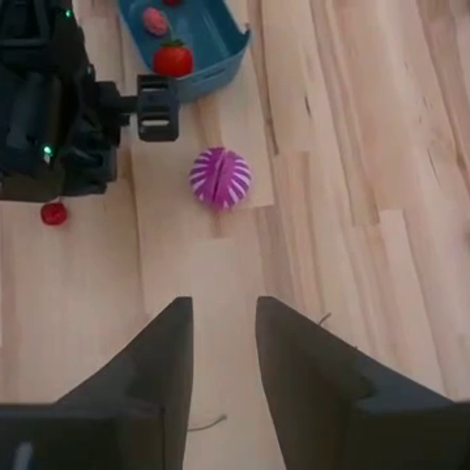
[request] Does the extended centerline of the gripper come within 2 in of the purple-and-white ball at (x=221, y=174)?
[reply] yes
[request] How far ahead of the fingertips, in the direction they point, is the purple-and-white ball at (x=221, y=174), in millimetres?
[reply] 283
